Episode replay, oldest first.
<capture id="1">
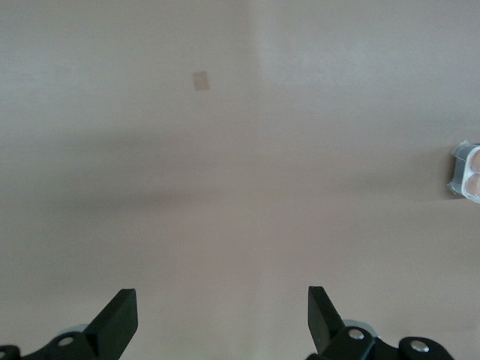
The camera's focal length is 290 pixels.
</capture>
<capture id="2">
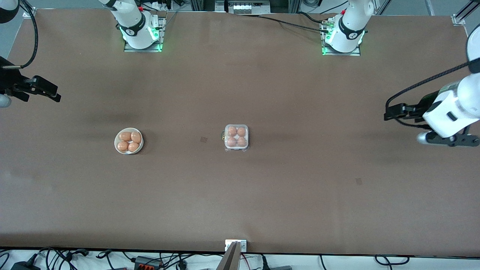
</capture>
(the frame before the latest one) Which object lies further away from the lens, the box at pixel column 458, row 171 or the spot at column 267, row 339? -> The spot at column 267, row 339
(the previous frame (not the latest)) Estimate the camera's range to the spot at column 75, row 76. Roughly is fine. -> 47 centimeters
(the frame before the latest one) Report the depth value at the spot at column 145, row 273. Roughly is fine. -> 59 centimeters
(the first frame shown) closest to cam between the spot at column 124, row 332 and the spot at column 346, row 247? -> The spot at column 124, row 332
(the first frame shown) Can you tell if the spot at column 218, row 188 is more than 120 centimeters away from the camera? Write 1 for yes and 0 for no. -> 0
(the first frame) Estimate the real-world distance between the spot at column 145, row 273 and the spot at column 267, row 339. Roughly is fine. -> 31 centimeters
